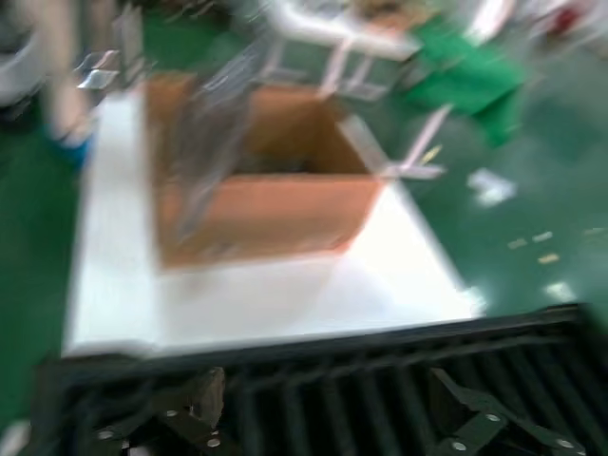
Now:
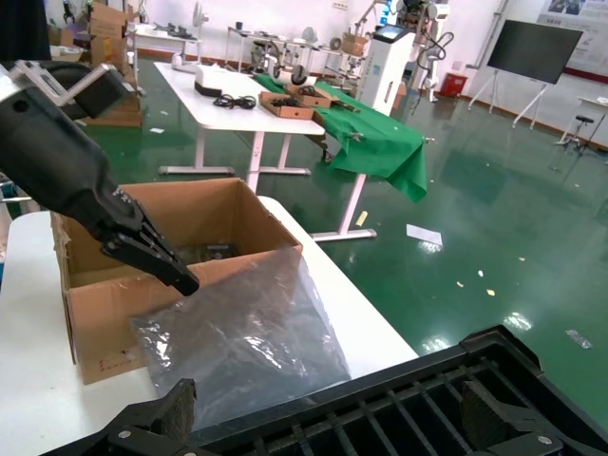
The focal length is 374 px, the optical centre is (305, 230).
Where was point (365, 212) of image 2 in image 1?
[438, 147]
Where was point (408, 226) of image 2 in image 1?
[482, 170]
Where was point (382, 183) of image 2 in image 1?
[460, 120]
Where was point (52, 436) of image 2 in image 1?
[135, 308]
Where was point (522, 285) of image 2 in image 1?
[587, 257]
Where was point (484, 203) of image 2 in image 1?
[568, 161]
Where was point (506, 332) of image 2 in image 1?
[590, 313]
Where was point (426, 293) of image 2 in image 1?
[480, 243]
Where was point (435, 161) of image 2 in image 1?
[526, 102]
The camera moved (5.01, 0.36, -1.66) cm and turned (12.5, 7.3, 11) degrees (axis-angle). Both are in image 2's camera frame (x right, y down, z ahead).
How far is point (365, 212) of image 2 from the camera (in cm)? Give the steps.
In image 1: (438, 147)
Lens distortion: small
Corrected for the turn = (438, 147) rotated by (-12.5, -7.3, -11) degrees = (374, 213)
Shift in x = 374 - 365 = 9 px, too small to triangulate
Estimated depth: about 277.5 cm
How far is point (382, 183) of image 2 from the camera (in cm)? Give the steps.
In image 1: (460, 120)
Lens distortion: small
Corrected for the turn = (460, 120) rotated by (-12.5, -7.3, -11) degrees = (387, 186)
Shift in x = 387 - 382 = 5 px, too small to triangulate
Estimated depth: about 337.3 cm
